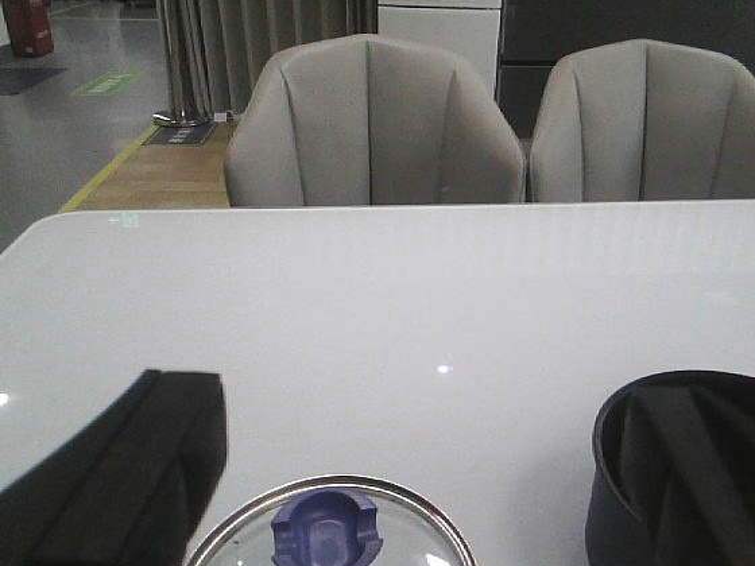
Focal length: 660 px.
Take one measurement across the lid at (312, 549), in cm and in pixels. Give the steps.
Physical span ≈ 16.3 cm
Edges: (197, 549), (468, 549)
Span in pixels = 468 - 197 = 271 px
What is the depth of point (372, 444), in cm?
48.9
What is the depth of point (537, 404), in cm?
53.4
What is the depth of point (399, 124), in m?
1.138
